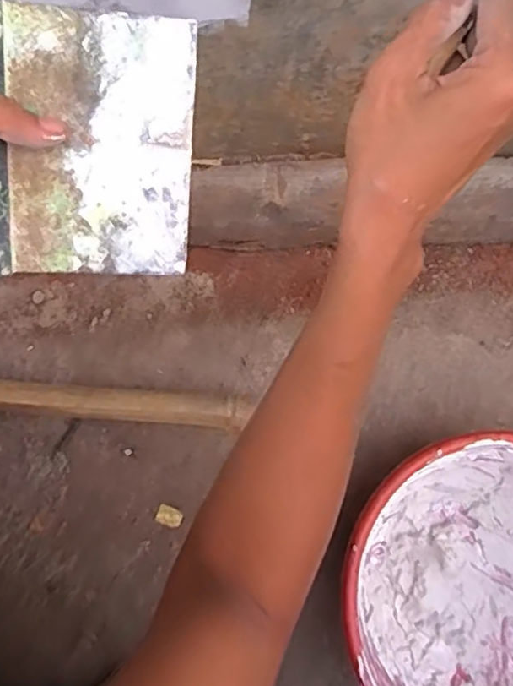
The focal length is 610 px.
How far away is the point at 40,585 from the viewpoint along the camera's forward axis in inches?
23.75

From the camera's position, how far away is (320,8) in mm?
377

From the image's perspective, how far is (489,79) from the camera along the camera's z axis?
233 millimetres

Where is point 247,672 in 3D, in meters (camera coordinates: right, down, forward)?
(-0.003, 0.149, 0.307)

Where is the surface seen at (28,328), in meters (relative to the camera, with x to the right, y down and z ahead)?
(-0.230, -0.022, 0.625)

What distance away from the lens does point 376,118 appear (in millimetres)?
252

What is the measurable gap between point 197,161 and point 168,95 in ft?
1.061

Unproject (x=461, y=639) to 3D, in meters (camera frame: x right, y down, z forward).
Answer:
(0.185, 0.257, 0.579)

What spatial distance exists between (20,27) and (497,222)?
476mm

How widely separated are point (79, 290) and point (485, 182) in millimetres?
421

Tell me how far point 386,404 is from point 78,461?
0.307 m

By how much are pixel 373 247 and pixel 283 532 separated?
0.155m

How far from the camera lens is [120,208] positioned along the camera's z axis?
28.2cm

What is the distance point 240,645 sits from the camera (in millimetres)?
311

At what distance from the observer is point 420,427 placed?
0.607m

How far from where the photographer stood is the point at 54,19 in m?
0.242

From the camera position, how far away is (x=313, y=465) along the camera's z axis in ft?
1.041

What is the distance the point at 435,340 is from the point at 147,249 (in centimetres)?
40.5
